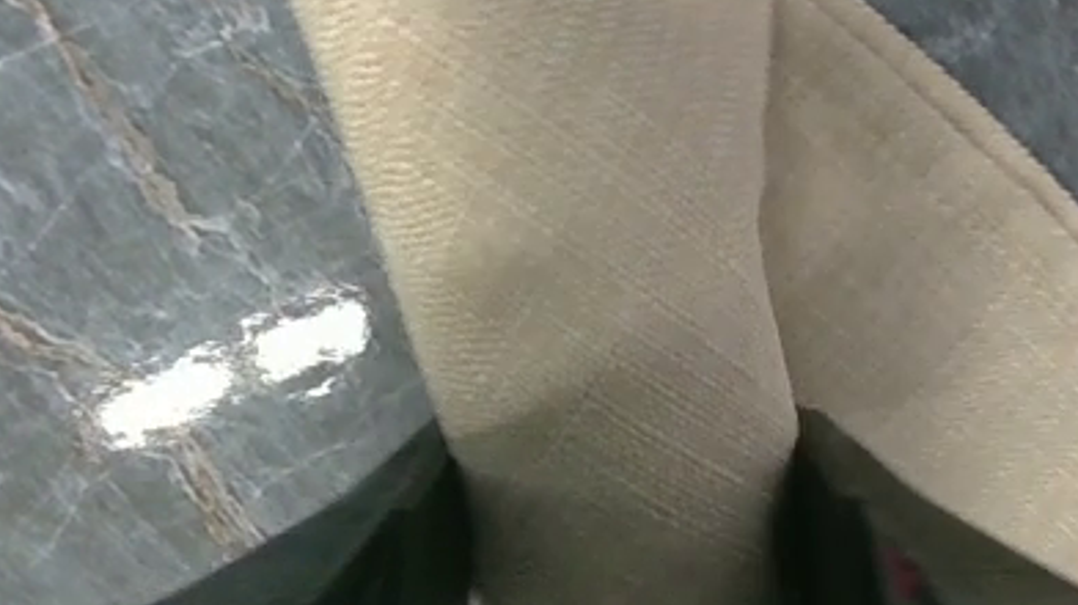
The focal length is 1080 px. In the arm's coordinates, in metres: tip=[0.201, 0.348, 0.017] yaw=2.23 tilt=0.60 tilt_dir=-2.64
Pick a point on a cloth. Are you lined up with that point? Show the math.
Cloth: pixel (680, 202)
Going straight down, the gripper lands at: (632, 436)
Offset right in the picture ≈ 0.003 m
Offset up in the picture ≈ 0.038 m
Picture right, in the arm's axes = (cos(yaw), sin(yaw)) = (cos(2.23), sin(2.23)) = (-0.612, 0.790)
Picture up, in the arm's axes = (-sin(yaw), cos(yaw)) = (-0.790, -0.612)
Move = offset right × picture right + offset up × picture up = 0.003 × (-0.612, 0.790) + 0.038 × (-0.790, -0.612) = (-0.032, -0.021) m
Target = tip + move = (0.201, 0.348) + (-0.032, -0.021) = (0.169, 0.327) m
Distance to move = √((-0.032)² + (-0.021)²) = 0.038 m
Lined up (within 0.02 m)? 0.038 ≥ 0.02, so no
